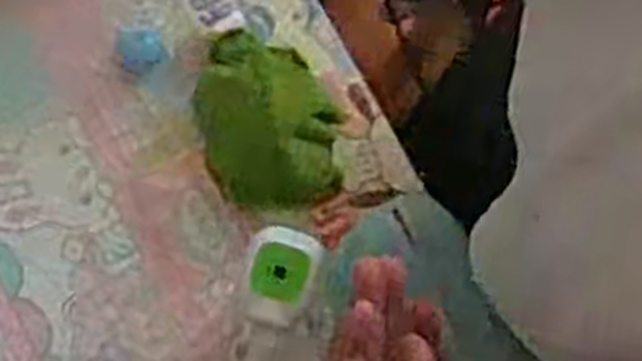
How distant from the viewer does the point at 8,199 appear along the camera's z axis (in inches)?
33.92

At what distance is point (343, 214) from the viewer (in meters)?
0.870

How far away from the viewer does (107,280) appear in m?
0.860

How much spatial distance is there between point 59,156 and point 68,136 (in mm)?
16

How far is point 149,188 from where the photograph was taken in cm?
87.2

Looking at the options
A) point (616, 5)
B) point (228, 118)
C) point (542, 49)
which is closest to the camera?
point (616, 5)

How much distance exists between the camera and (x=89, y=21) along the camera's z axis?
87.3cm

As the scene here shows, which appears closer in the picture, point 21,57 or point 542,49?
point 542,49

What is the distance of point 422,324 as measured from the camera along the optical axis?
51.8 cm

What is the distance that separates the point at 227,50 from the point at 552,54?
302 mm

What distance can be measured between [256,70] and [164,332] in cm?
20.3

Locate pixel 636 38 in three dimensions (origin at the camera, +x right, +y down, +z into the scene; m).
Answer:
(0.144, -0.065, 0.537)

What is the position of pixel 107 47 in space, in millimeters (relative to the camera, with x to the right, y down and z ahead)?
(-162, -100, 872)

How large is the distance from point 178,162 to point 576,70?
37.4 centimetres

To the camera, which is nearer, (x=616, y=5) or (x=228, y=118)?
(x=616, y=5)

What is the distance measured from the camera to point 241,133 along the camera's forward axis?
84.5cm

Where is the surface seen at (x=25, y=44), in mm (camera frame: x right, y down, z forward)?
(-222, -102, 863)

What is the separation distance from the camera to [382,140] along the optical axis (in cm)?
88.3

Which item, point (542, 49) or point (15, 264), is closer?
point (542, 49)

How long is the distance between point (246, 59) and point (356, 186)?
0.418 ft

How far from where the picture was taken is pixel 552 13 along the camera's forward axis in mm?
610

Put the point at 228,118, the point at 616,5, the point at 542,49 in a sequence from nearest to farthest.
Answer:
the point at 616,5, the point at 542,49, the point at 228,118
